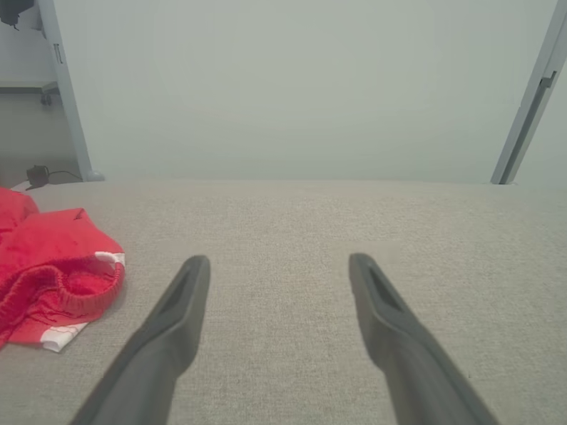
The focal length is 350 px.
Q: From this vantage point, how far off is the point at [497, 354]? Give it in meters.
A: I'd say 0.252 meters.
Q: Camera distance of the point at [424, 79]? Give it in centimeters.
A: About 76.9 centimeters from the camera.
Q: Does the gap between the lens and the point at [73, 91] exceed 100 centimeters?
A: no
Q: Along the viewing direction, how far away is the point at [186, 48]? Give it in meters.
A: The camera is 0.710 meters from the point at [186, 48].
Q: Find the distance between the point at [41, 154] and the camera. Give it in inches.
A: About 67.2 inches.
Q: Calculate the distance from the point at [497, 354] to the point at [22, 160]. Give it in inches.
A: About 78.4 inches, straight-line.
